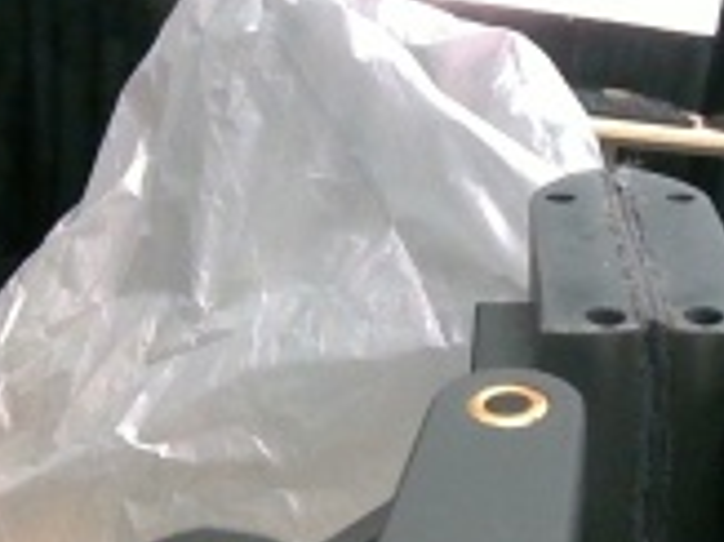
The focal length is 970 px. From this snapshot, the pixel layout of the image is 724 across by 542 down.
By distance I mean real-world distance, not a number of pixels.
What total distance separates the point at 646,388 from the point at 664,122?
168.1 cm

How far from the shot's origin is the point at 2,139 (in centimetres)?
196.6

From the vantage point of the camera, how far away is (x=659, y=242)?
98 millimetres

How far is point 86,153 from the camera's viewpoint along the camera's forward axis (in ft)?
6.508

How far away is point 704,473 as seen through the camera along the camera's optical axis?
0.081m

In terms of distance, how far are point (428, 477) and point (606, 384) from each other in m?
0.023

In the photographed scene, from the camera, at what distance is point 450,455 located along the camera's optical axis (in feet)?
0.223

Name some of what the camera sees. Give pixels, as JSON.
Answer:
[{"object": "bag", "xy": [242, 268]}]

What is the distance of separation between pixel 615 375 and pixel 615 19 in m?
1.865

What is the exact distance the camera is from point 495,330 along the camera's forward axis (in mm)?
94

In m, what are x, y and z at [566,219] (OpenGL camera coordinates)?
(0.023, 0.006, -0.106)

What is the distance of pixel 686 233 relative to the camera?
0.100 m

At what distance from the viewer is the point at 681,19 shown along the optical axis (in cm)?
180.6

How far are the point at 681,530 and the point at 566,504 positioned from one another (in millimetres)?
27

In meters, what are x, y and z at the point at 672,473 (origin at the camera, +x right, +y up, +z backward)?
(0.027, -0.018, -0.082)
